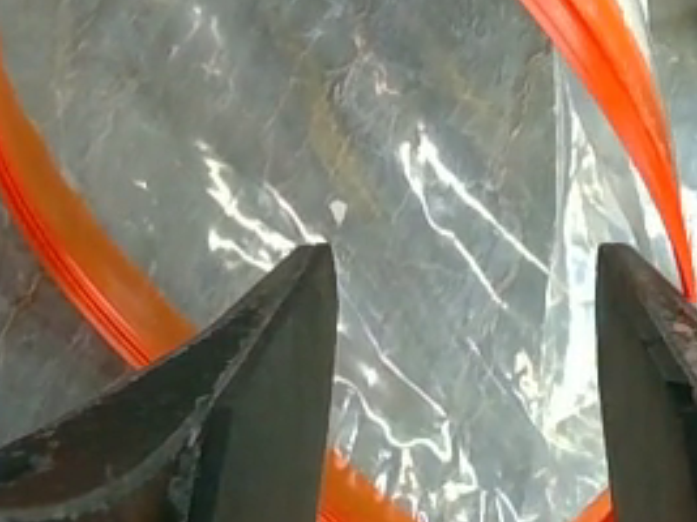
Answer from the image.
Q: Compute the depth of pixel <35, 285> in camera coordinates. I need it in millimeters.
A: 169 millimeters.
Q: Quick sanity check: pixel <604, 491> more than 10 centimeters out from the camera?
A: Yes.
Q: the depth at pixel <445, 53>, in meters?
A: 0.219 meters.
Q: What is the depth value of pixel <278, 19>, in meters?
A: 0.195 meters.
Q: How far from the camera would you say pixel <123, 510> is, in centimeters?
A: 6.7 centimeters.
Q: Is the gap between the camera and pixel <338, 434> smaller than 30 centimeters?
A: Yes.
